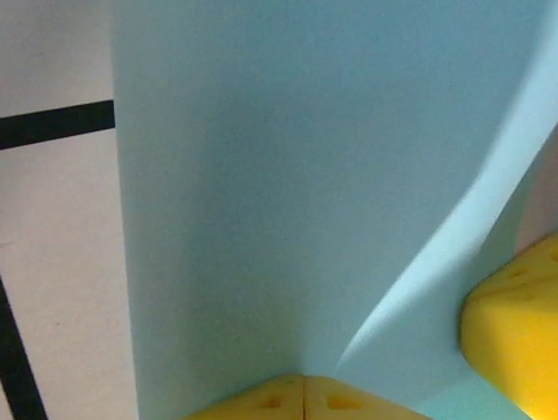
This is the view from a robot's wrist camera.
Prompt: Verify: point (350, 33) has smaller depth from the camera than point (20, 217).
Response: No.

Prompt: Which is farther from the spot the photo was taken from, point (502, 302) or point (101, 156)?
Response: point (502, 302)

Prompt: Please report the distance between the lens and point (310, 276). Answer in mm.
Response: 92

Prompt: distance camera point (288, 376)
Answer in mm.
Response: 89

